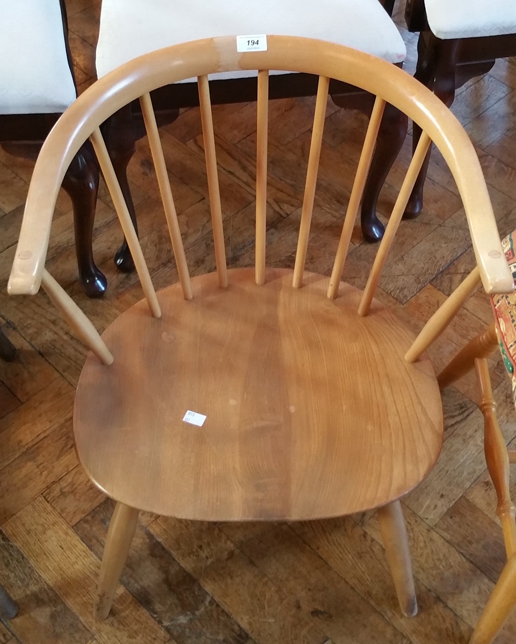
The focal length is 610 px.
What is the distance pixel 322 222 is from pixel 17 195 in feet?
2.35

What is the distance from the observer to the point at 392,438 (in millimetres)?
717

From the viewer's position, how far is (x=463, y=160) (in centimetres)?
61

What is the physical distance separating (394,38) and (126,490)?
2.63 feet

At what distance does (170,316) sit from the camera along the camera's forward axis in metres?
0.83

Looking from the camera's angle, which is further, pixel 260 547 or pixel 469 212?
pixel 260 547

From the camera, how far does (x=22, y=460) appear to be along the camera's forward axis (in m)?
1.11

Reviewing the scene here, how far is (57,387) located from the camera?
118 cm

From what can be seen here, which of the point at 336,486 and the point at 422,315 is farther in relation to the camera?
the point at 422,315

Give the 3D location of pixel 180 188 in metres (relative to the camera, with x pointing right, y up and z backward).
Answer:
(-0.18, 0.32, -1.44)

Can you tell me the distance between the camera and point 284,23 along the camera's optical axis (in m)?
0.95

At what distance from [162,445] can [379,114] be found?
46cm

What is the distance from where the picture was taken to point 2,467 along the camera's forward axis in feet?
3.62

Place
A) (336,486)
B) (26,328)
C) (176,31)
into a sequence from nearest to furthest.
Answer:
(336,486), (176,31), (26,328)

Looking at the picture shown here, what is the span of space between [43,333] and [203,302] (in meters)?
0.54

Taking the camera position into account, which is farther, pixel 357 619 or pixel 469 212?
pixel 357 619

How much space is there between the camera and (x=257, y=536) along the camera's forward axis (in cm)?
104

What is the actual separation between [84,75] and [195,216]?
55 cm

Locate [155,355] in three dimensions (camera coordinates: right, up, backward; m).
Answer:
(-0.13, -0.04, -0.79)

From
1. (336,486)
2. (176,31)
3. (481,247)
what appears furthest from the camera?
(176,31)

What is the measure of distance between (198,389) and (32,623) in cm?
53

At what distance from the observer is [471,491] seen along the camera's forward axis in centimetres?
108

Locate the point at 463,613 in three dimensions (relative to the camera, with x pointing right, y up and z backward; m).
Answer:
(0.33, -0.47, -0.98)
